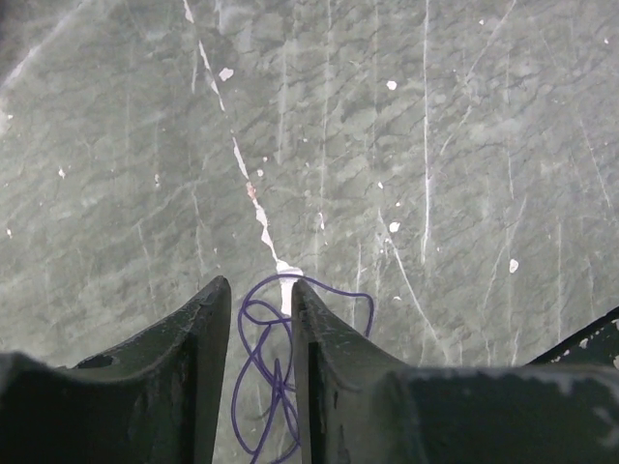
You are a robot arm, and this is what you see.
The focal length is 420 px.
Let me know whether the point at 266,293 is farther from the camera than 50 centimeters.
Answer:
no
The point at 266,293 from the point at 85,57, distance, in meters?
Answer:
Approximately 0.161 meters.
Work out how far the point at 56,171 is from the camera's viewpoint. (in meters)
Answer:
About 0.202 meters from the camera.
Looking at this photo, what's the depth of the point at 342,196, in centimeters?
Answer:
The camera is 26.5 centimeters from the point at 342,196.
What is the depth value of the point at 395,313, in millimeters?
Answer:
277 millimeters, roughly.
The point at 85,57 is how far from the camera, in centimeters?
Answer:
That's 20.9 centimeters.
